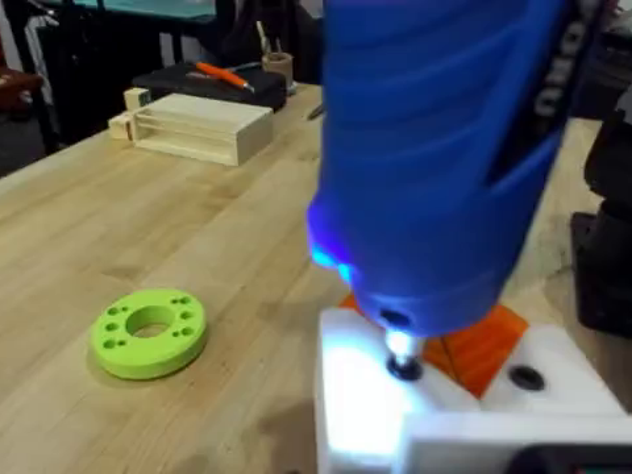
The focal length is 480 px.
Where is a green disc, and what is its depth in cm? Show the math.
Position in the image: (138, 356)
Edges: (91, 333), (206, 333)
Apparent size = 206 − 91 = 115 px
Actual size ≈ 8.8 cm
Distance = focal length × actual size / apparent size = 480 × 8.8 / 115 = 36.7 cm
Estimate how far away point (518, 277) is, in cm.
46.4
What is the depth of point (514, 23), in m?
0.079
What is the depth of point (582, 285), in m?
0.440
